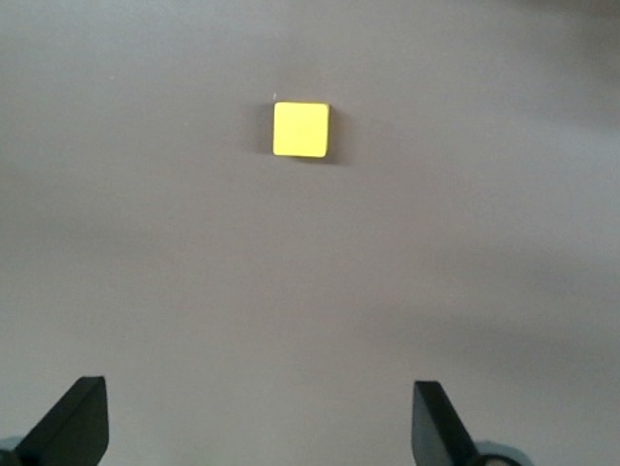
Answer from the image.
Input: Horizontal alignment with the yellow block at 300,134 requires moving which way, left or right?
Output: right
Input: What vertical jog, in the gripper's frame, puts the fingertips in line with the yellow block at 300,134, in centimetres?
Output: up: 8.7
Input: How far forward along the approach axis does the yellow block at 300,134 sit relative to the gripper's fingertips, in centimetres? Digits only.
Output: 32.7
